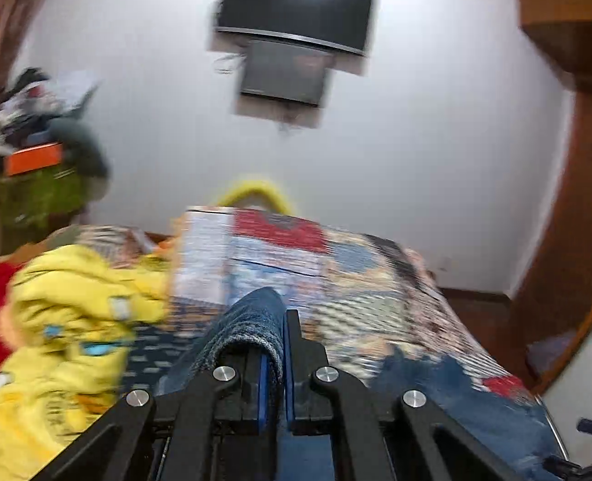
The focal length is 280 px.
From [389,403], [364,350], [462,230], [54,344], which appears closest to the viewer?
[389,403]

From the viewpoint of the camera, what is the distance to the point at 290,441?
26.4cm

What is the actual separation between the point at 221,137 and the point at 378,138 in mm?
788

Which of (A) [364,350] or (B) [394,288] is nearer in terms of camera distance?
(A) [364,350]

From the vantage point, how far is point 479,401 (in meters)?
0.336

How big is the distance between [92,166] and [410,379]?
1.603 m

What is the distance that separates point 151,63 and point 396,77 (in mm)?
1229

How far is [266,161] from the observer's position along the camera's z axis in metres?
1.353

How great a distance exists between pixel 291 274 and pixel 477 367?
0.477 meters

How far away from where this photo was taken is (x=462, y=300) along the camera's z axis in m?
1.752

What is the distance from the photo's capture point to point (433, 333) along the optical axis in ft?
1.839

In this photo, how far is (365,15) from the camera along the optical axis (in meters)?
0.982

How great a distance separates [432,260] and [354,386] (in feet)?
6.028

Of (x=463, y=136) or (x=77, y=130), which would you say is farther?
(x=463, y=136)

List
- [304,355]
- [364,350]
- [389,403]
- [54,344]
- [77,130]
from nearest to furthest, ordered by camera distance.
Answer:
[389,403] → [304,355] → [54,344] → [364,350] → [77,130]

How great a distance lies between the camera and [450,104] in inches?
48.85

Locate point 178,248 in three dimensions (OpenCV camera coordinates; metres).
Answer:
(-0.232, 0.014, 0.525)

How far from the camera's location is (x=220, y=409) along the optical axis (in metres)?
0.066

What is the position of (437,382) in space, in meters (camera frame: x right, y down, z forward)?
(0.225, 0.219, 0.359)

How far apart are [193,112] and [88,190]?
0.781 meters

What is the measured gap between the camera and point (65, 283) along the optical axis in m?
0.319

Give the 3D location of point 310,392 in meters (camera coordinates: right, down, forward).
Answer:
(0.005, 0.045, 0.075)
